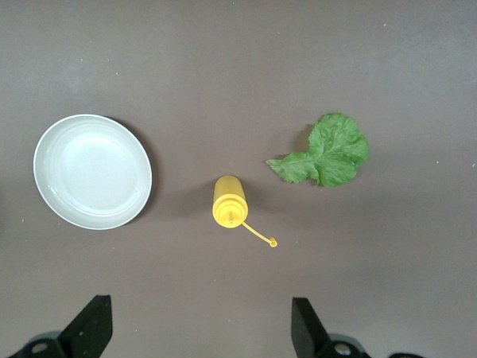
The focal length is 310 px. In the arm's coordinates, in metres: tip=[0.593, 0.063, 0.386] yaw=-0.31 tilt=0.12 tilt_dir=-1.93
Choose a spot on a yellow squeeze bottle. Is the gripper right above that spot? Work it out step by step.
Yellow squeeze bottle: pixel (230, 210)
Spot straight below the gripper: (217, 175)
Error right in the image ≈ 0.021 m
Error up in the image ≈ -0.019 m
Image right, in the arm's axes = (cos(yaw), sin(yaw)) = (cos(-0.31), sin(-0.31)) = (0.952, -0.305)
Image up, in the arm's axes = (-sin(yaw), cos(yaw)) = (0.305, 0.952)
Move = error right · image right + error up · image up = 0.021 · (0.952, -0.305) + (-0.019) · (0.305, 0.952) = (0.014, -0.024) m
Goal = tip + move = (0.593, 0.063) + (0.014, -0.024) = (0.607, 0.039) m
Distance to move = √(0.014² + (-0.024)²) = 0.028 m
Lined up (within 0.02 m)? 0.028 ≥ 0.02, so no
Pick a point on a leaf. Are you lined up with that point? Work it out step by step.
Leaf: pixel (335, 157)
Spot straight below the gripper: (217, 175)
Error right in the image ≈ 0.201 m
Error up in the image ≈ 0.032 m
Image right, in the arm's axes = (cos(yaw), sin(yaw)) = (cos(-0.31), sin(-0.31)) = (0.952, -0.305)
Image up, in the arm's axes = (-sin(yaw), cos(yaw)) = (0.305, 0.952)
Move = error right · image right + error up · image up = 0.201 · (0.952, -0.305) + 0.032 · (0.305, 0.952) = (0.201, -0.031) m
Goal = tip + move = (0.593, 0.063) + (0.201, -0.031) = (0.794, 0.032) m
Distance to move = √(0.201² + (-0.031)²) = 0.203 m
Lined up (within 0.02 m)? 0.203 ≥ 0.02, so no
